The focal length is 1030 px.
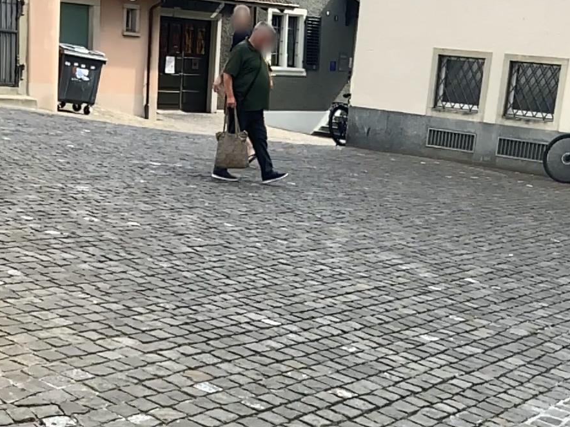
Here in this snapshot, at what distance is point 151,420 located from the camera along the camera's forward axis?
3.67 metres

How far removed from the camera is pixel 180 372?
14.0ft

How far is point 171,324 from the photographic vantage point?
4953 mm

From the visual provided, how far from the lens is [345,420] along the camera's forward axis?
3990mm

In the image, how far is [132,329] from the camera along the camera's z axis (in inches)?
187
